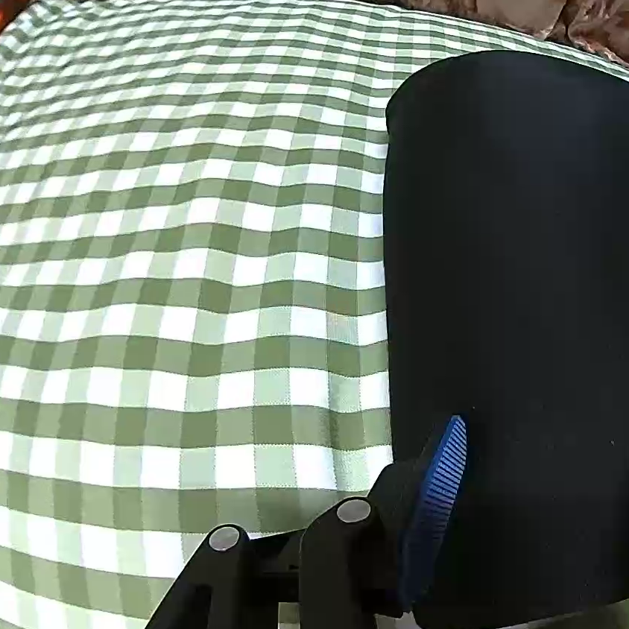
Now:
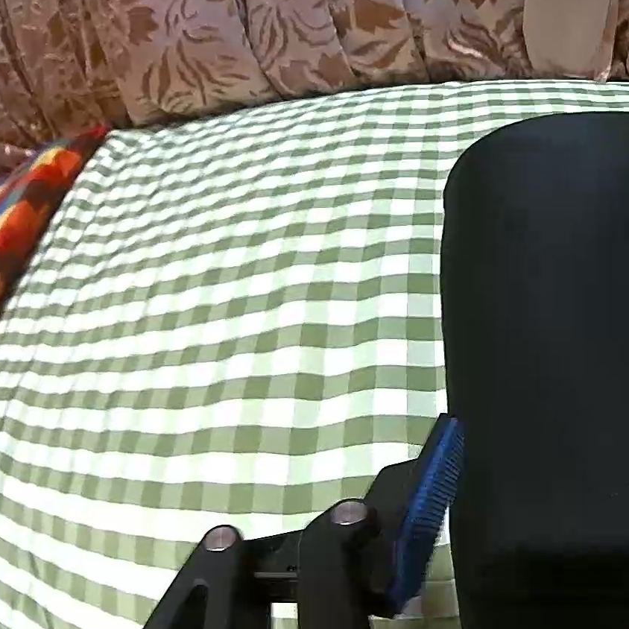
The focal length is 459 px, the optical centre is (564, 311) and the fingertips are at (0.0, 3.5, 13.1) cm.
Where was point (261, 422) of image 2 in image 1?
[158, 333]
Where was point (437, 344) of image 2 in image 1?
[365, 266]
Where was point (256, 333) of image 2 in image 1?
[159, 228]
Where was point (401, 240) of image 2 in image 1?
[330, 150]
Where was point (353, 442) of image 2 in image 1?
[265, 365]
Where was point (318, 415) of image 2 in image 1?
[224, 330]
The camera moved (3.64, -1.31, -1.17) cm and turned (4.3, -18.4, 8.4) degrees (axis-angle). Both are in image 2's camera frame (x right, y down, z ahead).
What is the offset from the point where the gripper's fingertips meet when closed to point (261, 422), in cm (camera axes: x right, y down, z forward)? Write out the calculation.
Same point in image 1: (158, 333)
Lens distortion: too large to triangulate
Depth by eye ≈ 17.9 cm
Right of the camera ≈ -14.4 cm
Down from the camera ≈ 5.2 cm
From the fingertips = (right, down, depth) − fingertips = (-14.4, 5.2, 17.9) − (0.0, 3.5, 13.1) = (-14.4, 1.7, 4.8) cm
Would the fingertips close on that exact spot? no
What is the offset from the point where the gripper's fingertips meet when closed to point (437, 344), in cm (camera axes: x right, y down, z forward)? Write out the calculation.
Same point in image 1: (365, 266)
Lens distortion: too large to triangulate
Depth by eye ≈ 22.3 cm
Right of the camera = (x − centre x) × depth / focal length = (437 − 564) × 22.3 / 459 = -6.2 cm
Down from the camera = (y − centre y) × depth / focal length = (344 − 311) × 22.3 / 459 = 1.6 cm
From the fingertips = (right, down, depth) − fingertips = (-6.2, 1.6, 22.3) − (0.0, 3.5, 13.1) = (-6.2, -1.9, 9.2) cm
Would the fingertips close on that exact spot? no
